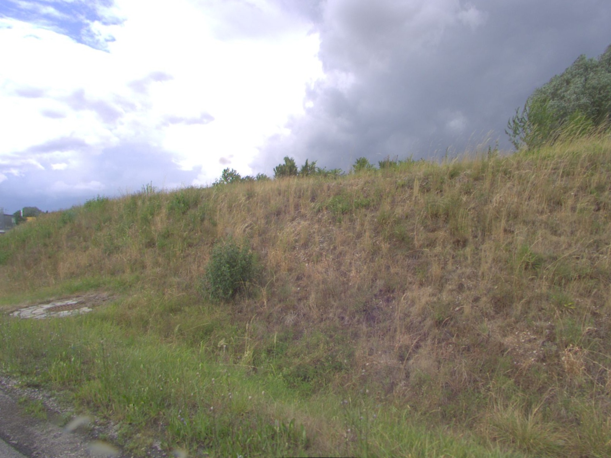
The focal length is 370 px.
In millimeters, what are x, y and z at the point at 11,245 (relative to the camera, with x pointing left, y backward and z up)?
(14516, -18997, -821)

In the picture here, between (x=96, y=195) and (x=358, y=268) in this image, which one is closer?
(x=358, y=268)

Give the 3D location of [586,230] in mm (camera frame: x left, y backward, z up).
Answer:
(-4417, -5760, -25)

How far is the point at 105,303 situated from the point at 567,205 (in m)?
9.29

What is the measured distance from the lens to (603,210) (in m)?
6.15

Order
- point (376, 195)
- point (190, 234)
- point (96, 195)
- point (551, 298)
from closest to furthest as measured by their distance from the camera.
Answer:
point (551, 298), point (376, 195), point (190, 234), point (96, 195)

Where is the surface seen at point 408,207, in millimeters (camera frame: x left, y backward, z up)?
(-2264, -8139, 459)

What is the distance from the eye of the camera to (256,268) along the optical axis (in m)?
8.09

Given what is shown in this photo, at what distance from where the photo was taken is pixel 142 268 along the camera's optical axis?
1023 cm

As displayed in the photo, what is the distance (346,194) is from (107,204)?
1281 cm

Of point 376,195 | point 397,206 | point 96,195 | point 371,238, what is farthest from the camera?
point 96,195

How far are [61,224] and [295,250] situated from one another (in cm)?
1562

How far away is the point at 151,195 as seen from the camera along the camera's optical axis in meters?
15.4

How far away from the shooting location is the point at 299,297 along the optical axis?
6.94m

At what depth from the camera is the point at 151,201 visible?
14.8 metres

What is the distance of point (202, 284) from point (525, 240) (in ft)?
19.3

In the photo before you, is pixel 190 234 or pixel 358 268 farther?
pixel 190 234

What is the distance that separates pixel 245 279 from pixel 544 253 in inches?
208

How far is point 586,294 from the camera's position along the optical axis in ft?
16.2

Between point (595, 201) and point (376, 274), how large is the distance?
3882 mm

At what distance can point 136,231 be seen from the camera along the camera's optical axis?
13.0 m

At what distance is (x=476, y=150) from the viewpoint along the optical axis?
9.45 m

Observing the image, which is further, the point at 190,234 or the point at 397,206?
the point at 190,234
